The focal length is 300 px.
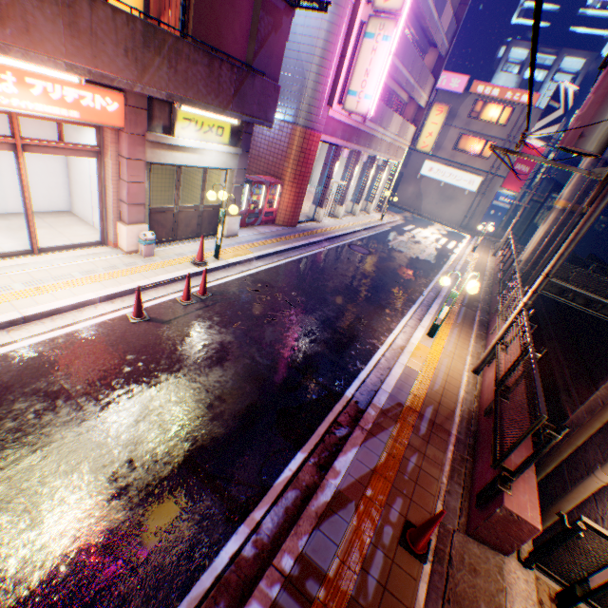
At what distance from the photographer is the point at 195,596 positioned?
11.2 feet

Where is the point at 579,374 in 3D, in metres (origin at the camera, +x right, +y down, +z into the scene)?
(22.31, 5.72, 24.58)

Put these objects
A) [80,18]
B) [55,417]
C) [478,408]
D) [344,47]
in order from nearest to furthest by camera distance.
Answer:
[55,417]
[80,18]
[478,408]
[344,47]

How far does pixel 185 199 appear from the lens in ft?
41.7

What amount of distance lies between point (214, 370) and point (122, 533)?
3.02 metres

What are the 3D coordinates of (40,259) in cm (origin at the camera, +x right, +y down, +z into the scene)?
(-657, -110, 757)

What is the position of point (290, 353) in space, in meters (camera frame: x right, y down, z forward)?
(-0.34, 1.22, 7.46)

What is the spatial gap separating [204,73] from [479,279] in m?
16.4

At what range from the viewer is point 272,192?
14.4 m

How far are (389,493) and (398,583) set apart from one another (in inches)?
44.9

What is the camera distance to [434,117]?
2323 centimetres

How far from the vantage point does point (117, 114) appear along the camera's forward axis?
282 inches

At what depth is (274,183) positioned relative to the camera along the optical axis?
13992 mm

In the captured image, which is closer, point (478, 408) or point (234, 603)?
point (234, 603)

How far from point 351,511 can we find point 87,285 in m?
7.33

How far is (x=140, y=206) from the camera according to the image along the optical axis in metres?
8.60

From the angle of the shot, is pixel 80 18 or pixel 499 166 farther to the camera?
pixel 499 166

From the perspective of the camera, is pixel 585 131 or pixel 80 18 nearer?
pixel 80 18

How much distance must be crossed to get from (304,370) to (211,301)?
10.9ft

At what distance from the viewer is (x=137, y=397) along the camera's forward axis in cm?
531

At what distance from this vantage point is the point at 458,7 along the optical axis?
20750 mm

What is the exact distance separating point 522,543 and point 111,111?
11070 mm

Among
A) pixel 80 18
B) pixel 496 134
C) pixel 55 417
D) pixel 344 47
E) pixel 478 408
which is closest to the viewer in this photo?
pixel 55 417
